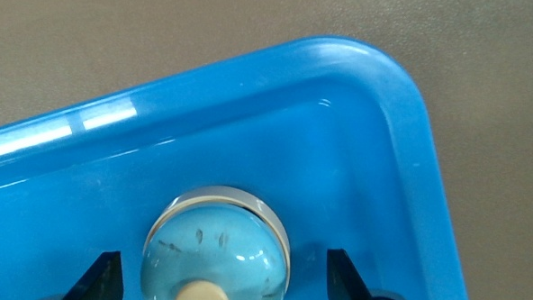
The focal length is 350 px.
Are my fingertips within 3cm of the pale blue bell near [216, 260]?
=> no
